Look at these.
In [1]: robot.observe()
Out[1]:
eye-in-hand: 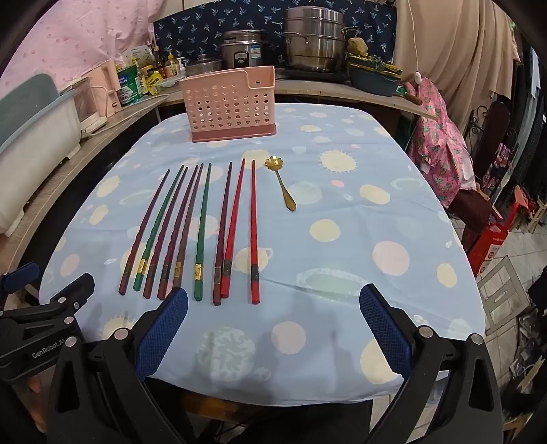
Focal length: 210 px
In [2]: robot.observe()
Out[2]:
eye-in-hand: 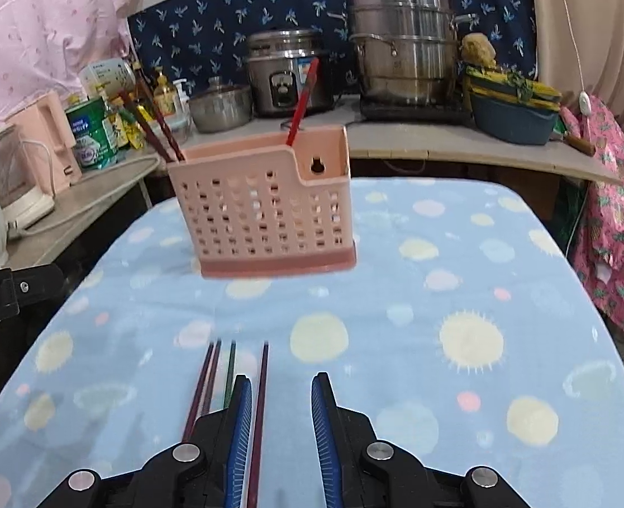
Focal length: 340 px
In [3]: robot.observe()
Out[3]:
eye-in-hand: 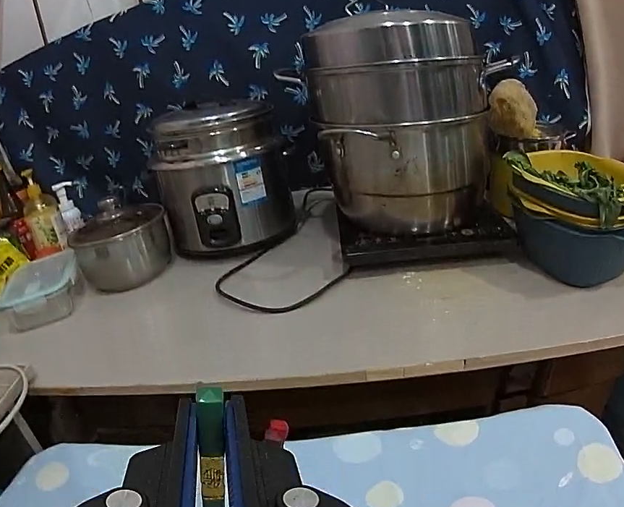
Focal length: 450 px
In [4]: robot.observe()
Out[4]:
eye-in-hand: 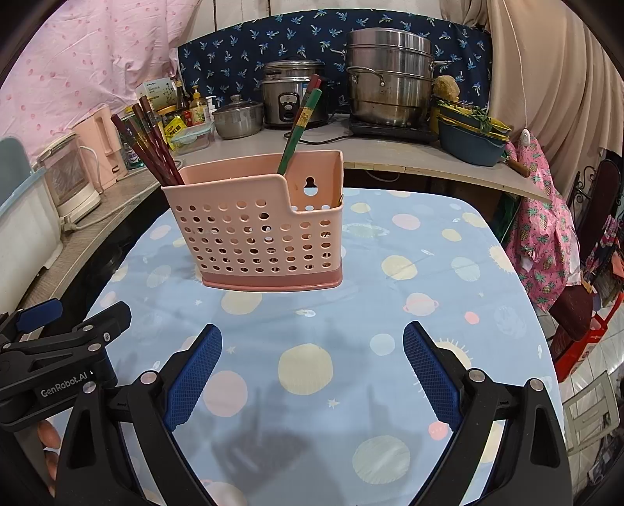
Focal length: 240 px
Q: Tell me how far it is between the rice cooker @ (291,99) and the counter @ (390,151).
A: roughly 38.2 cm
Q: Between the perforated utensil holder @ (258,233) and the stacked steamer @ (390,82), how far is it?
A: roughly 60.7 cm
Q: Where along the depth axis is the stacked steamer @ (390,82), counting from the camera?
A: roughly 50.8 cm
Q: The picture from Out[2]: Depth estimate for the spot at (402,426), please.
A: roughly 22.3 cm
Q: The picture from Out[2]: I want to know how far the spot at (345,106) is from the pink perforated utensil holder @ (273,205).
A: roughly 78.3 cm
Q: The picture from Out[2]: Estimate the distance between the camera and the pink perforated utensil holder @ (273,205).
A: roughly 34.4 cm
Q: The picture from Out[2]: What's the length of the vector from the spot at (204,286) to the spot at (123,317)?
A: roughly 10.6 cm
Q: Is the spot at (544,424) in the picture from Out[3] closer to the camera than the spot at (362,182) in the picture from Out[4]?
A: yes
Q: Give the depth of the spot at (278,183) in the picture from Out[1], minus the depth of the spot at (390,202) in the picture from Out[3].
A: -34.7 cm
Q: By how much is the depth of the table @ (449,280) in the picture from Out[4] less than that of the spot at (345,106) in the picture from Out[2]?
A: 72.0 cm
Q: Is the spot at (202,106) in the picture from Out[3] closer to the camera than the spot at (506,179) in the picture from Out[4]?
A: no
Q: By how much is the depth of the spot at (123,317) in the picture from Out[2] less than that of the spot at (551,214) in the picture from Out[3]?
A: 18.7 cm
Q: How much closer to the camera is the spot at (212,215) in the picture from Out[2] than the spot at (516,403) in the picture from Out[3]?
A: 31.5 cm
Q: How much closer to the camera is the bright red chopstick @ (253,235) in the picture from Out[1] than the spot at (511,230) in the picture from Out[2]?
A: 18.4 cm
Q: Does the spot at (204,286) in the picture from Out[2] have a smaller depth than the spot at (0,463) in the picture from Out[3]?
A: yes
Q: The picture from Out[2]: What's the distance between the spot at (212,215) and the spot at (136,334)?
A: roughly 15.3 cm
